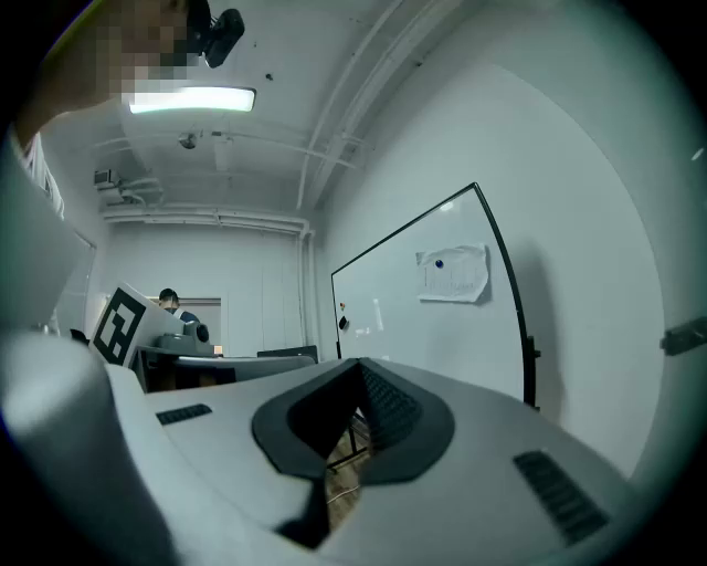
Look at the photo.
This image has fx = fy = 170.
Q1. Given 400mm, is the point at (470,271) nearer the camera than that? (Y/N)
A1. N

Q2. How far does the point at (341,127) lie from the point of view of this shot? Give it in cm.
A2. 139.1cm

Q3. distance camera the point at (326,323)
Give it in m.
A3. 2.406m

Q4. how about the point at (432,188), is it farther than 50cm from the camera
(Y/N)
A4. Y

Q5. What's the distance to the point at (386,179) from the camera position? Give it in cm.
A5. 142.2cm

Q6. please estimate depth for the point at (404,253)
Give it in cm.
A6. 78.7cm

